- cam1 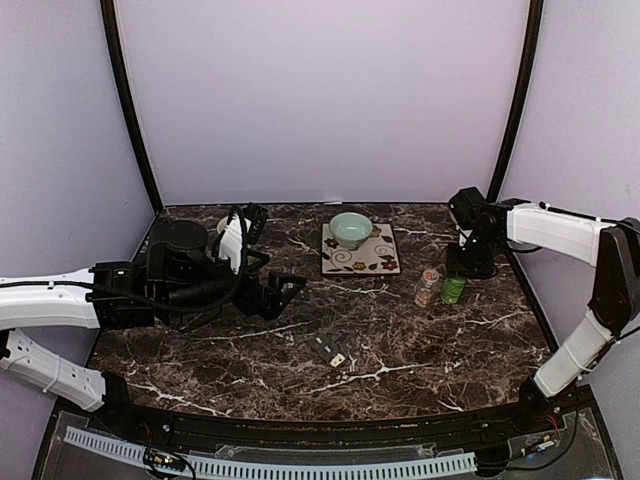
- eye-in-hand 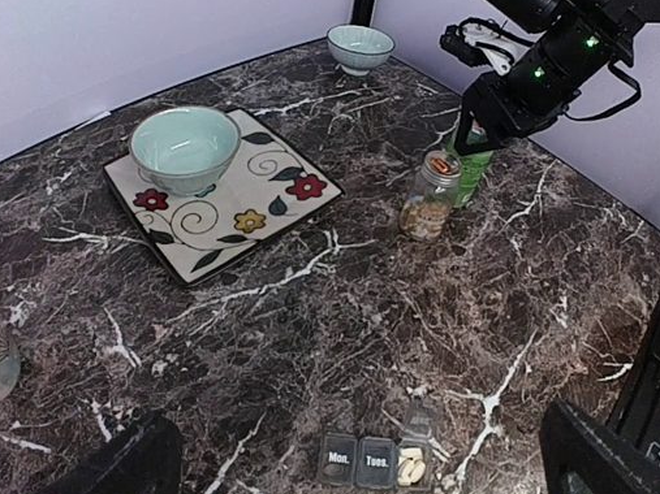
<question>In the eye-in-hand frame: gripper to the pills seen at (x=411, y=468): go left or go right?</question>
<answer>right</answer>
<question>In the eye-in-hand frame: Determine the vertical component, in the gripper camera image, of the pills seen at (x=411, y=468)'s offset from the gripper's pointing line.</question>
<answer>down by 22.2cm</answer>
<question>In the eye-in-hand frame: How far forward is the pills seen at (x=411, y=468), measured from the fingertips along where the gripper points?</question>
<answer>12.9cm</answer>
